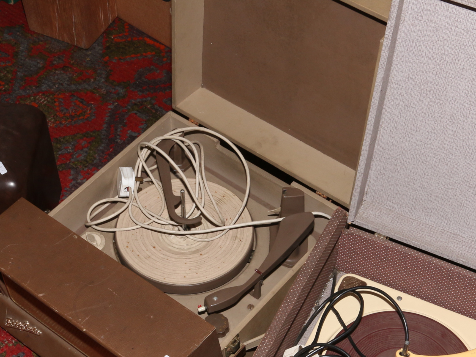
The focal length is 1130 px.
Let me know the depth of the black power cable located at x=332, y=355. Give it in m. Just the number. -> 1.446
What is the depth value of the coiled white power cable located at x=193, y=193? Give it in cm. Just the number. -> 170.9
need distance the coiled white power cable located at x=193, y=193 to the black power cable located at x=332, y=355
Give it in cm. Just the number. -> 39.9
